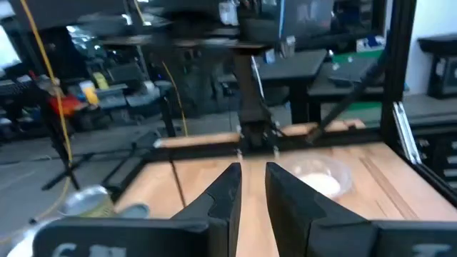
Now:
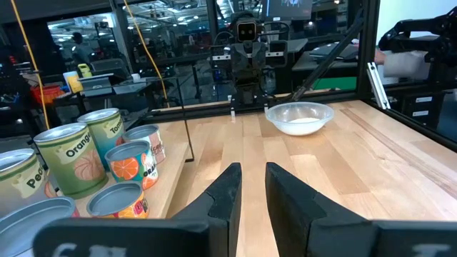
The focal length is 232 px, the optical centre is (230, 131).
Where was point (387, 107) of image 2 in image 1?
[417, 161]
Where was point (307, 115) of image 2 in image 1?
[321, 173]
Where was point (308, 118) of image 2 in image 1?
[322, 174]
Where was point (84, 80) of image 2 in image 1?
[100, 93]
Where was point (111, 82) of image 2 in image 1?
[125, 94]
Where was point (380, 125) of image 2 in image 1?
[409, 191]
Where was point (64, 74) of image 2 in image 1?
[81, 85]
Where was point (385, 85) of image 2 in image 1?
[414, 124]
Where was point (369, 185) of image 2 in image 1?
out of view
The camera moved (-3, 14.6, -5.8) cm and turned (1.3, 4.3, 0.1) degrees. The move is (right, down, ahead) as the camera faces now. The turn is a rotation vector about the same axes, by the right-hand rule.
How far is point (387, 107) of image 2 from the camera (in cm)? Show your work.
Same point in image 1: (417, 161)
Lens distortion: small
Without the rotation = (417, 161) rotated by (-1.3, -4.3, -0.1) degrees = (390, 164)
Parallax in y = 164 - 107 = 57 px
Pixels from centre = 164 - 131 = 33 px
Depth = (focal length * move down - pixels from centre * move ahead) / parallax = (232 * 14.6 - 33 * (-5.8)) / 57 = (3387.2 - (-191.4)) / 57 = 3578.6 / 57 = 62.8 cm
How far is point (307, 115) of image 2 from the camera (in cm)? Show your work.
Same point in image 1: (321, 173)
Lens distortion: small
Without the rotation = (321, 173) rotated by (-1.3, -4.3, -0.1) degrees = (302, 177)
Parallax in y = 177 - 115 = 62 px
Pixels from centre = 177 - 131 = 46 px
Depth = (focal length * move down - pixels from centre * move ahead) / parallax = (232 * 14.6 - 46 * (-5.8)) / 62 = (3387.2 - (-266.8)) / 62 = 3654 / 62 = 58.9 cm
